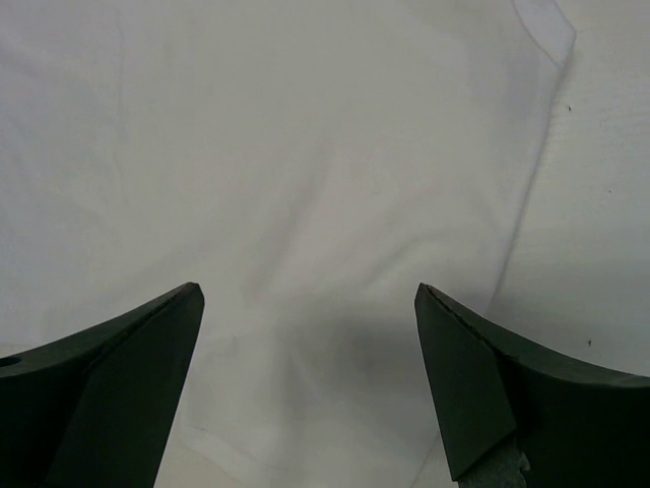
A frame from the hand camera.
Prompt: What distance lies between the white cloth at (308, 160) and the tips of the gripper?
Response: 4.1 inches.

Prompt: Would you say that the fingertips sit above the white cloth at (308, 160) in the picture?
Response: No.

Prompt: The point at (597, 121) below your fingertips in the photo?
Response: No.

